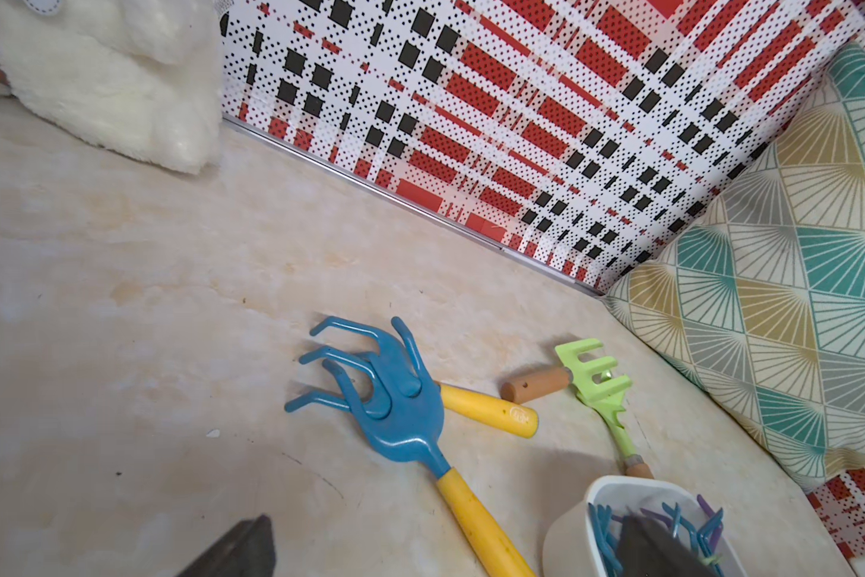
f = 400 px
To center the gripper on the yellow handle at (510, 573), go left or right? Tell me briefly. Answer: I'm going with right.
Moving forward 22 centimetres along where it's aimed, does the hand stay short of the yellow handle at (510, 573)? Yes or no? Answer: no
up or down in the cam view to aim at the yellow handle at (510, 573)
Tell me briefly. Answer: Down, toward the yellow handle at (510, 573).
